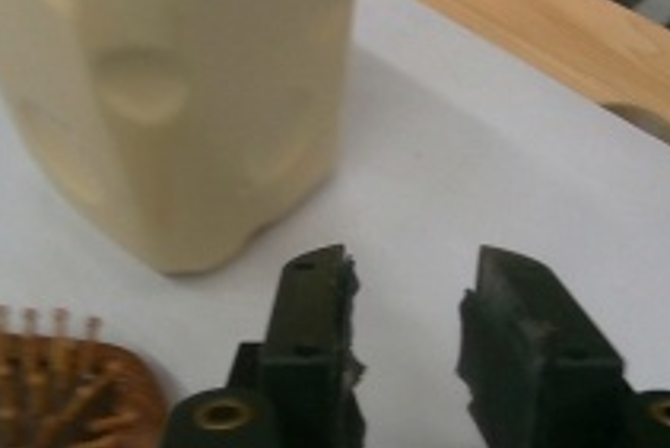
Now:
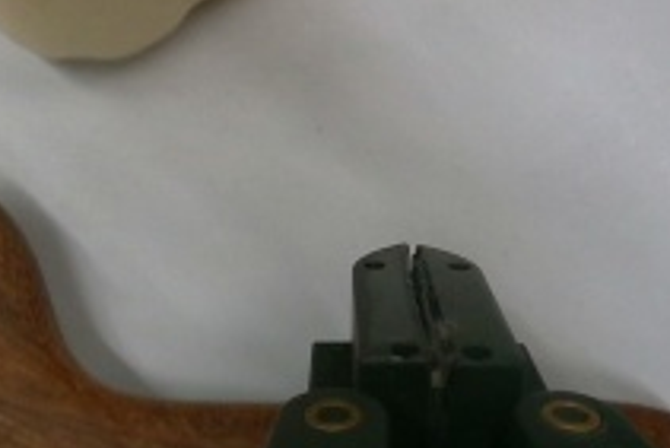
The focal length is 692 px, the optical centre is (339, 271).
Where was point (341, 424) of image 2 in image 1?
on the gripper
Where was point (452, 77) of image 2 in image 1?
[413, 268]
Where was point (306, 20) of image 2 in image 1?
[318, 238]
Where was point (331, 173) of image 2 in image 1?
hidden
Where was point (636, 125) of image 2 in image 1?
hidden
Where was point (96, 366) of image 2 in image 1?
out of view
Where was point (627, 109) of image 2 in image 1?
hidden
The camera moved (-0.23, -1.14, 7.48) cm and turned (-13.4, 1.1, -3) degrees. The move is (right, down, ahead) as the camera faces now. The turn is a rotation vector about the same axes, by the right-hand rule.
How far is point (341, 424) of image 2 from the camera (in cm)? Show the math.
In image 1: it moves with the camera, so can't triangulate
Depth ≈ 7.2 cm
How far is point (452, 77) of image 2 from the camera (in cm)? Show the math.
In image 1: (413, 268)
Lens distortion: small
Without the rotation = (413, 268) rotated by (13.4, -1.1, 3) degrees = (406, 107)
Shift in x = 406 − 452 = -46 px
Pixels from centre = 406 − 339 = 67 px
Depth = (focal length × move right − pixels from centre × move ahead) ÷ shift = (692 × (-0.23) − 67 × 7.48) ÷ (-46) = (-159.16 − 501.16) ÷ (-46) = -660.32 ÷ (-46) = 14.4 cm
